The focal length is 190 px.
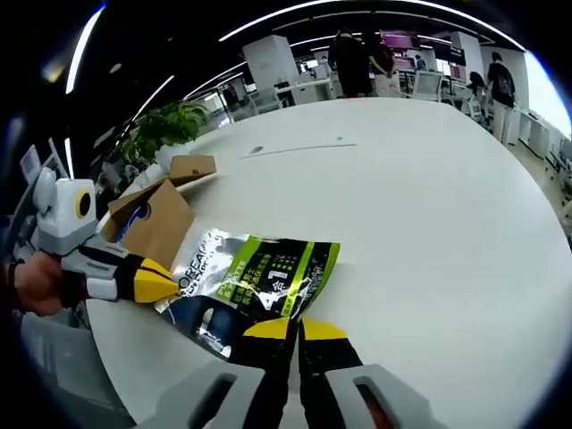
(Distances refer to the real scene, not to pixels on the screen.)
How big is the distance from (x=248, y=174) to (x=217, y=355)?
12.75 inches

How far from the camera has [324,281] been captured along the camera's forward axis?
13.4 centimetres

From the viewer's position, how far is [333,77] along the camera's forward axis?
80.07 inches

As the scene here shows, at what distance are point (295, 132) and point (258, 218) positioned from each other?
0.345 m

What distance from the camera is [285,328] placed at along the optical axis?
0.089 meters

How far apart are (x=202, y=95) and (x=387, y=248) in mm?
6725

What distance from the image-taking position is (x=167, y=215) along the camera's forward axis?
246 mm

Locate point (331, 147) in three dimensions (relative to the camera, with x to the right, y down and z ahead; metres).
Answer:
(0.073, -0.164, 0.348)

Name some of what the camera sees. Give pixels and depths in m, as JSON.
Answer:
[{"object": "white desk", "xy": [429, 197], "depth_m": 0.192}, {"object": "foil pouch", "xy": [254, 281], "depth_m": 0.147}]

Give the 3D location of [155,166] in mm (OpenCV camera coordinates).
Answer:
(-1041, -477, 1084)

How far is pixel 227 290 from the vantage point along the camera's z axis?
0.482 feet

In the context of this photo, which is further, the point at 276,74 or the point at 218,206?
the point at 276,74

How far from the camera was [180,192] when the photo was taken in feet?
1.440

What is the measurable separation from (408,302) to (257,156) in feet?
1.373

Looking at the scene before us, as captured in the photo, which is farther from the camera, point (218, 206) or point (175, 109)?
point (175, 109)

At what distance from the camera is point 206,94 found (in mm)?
4360

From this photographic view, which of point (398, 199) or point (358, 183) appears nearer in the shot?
point (398, 199)

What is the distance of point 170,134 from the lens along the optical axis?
51.8cm
